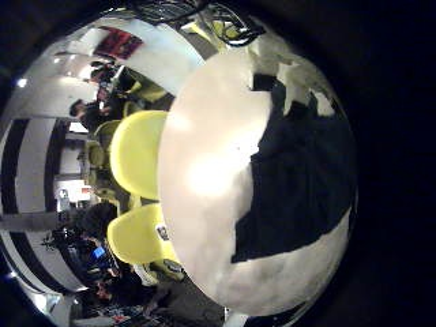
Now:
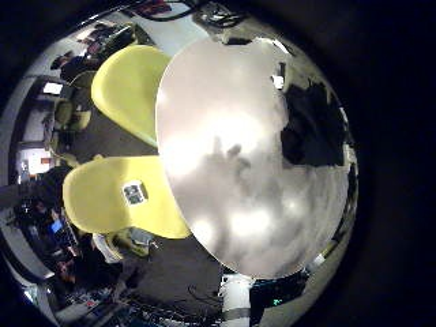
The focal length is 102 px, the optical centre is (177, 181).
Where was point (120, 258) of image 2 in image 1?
[155, 281]
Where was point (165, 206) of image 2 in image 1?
hidden
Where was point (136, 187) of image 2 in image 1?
[165, 229]
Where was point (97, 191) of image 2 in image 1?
[135, 232]
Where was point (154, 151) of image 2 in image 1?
hidden
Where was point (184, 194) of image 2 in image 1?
[184, 259]
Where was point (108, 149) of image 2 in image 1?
hidden
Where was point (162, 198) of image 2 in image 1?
hidden
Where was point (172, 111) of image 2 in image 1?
[169, 203]
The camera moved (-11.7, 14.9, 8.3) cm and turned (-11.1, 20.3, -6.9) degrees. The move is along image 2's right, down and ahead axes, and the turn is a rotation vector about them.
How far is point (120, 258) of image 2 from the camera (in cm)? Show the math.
Match in image 1: (155, 281)
Lens distortion: too large to triangulate
Depth by eye ≈ 83.6 cm
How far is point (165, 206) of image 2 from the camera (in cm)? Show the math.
Match in image 1: hidden, so can't triangulate
Depth by eye ≈ 57.1 cm
